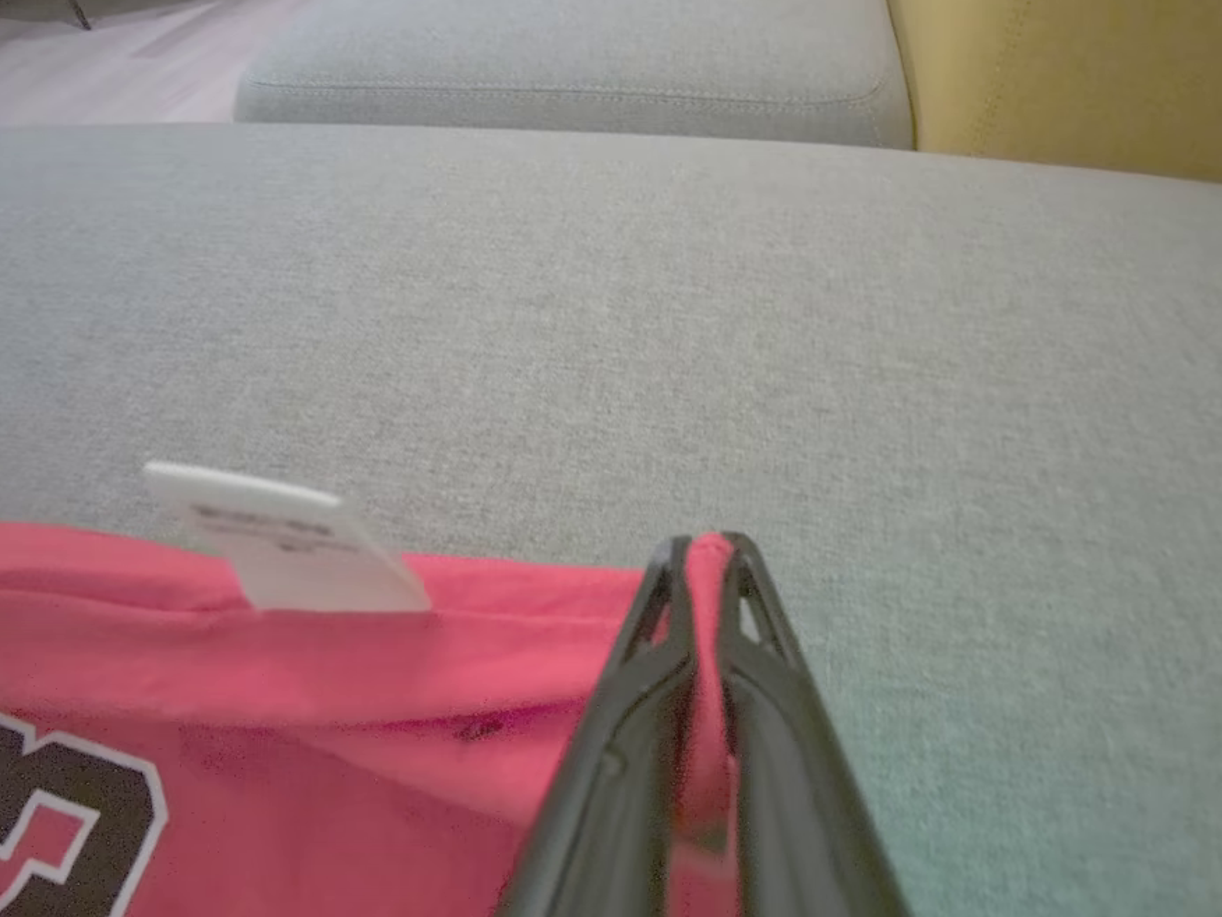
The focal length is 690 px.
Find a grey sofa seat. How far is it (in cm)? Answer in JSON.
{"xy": [713, 36], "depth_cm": 52.0}
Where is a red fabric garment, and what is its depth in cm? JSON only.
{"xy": [137, 758], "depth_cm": 15.7}
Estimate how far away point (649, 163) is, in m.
0.337
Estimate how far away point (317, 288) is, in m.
0.260
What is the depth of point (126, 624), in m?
0.162
